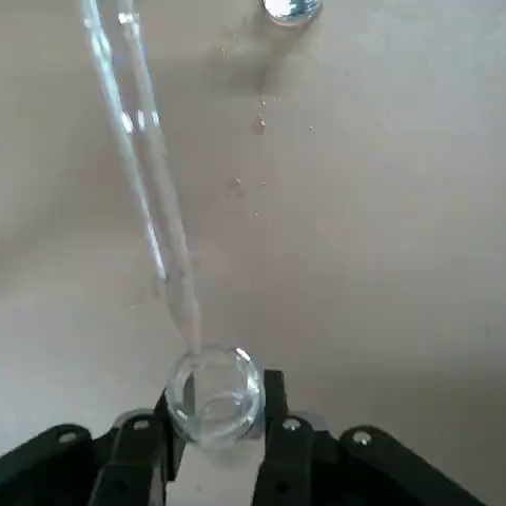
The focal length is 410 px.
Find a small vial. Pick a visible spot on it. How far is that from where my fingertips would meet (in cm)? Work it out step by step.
Where the fingertips would meet: at (229, 391), depth ≈ 15.6 cm
Small vial: at (214, 392), depth ≈ 13.4 cm
Ahead = object depth - fingertip depth = 13.4 - 15.6 = -2.2 cm
Right of the fingertips ≈ -0.4 cm
Down from the fingertips ≈ -0.7 cm
Distance = √(ahead² + right² + down²) = √((-2.2)² + (-0.4)² + (-0.7)²) = 2.3 cm
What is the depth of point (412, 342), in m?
0.311
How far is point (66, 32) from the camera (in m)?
0.407
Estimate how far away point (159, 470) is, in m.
0.105
